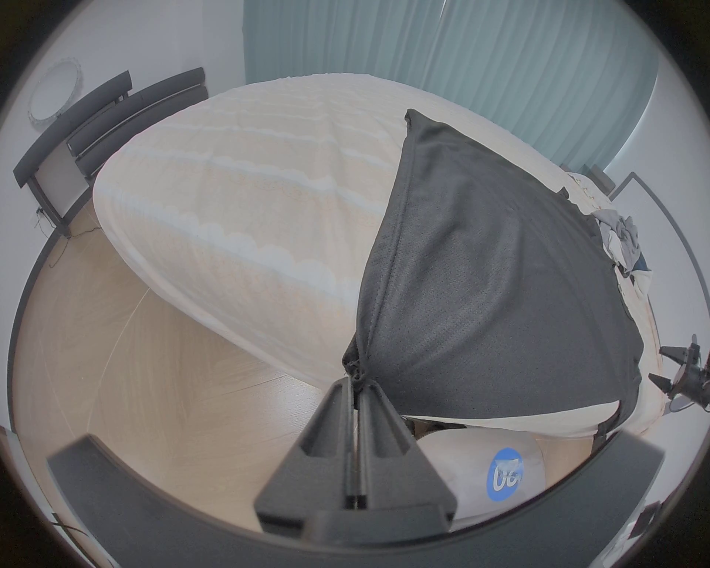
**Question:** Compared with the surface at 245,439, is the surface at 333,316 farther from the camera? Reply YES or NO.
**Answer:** NO

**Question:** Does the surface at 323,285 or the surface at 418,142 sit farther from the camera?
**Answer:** surface at 418,142

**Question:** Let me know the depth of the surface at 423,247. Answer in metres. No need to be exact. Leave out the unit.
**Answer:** 0.13

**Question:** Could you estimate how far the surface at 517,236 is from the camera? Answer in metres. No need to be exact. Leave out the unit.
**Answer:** 0.16

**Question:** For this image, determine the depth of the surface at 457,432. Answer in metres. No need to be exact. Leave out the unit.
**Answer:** 0.22

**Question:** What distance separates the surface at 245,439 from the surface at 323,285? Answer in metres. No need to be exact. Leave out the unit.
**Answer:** 0.52

